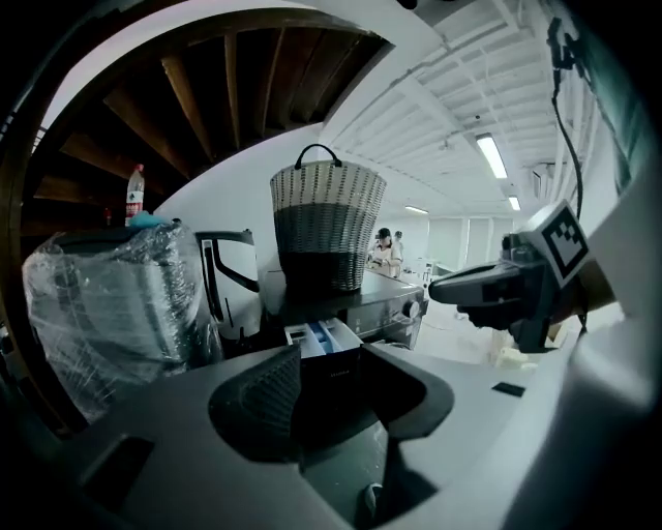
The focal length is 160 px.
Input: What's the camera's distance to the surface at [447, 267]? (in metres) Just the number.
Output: 5.17
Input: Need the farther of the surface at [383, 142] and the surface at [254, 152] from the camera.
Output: surface at [383, 142]
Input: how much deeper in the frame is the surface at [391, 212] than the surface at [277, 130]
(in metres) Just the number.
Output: 3.69
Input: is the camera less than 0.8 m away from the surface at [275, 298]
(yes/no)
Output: Yes
